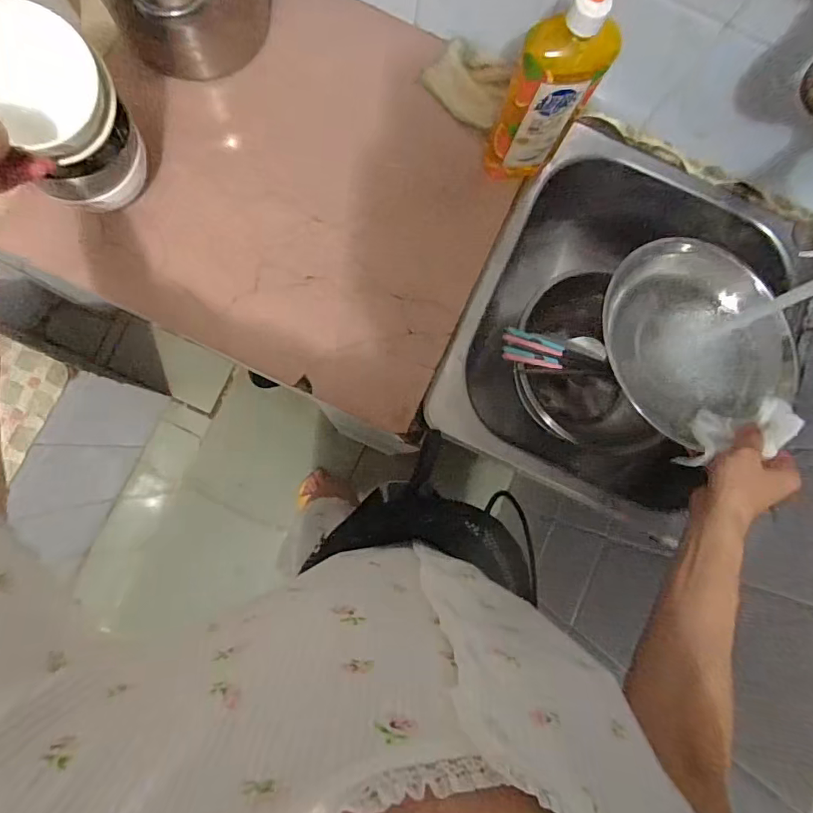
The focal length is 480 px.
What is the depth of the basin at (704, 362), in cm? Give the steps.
Edges: (648, 242), (743, 424)
Real size: about 20.4 cm
Apparent size = sqrt((743 - 648)^2 + (424 - 242)^2) = 205 px
Depth = focal length * real size / apparent size = 480 * 20.4 / 205 = 47.8 cm
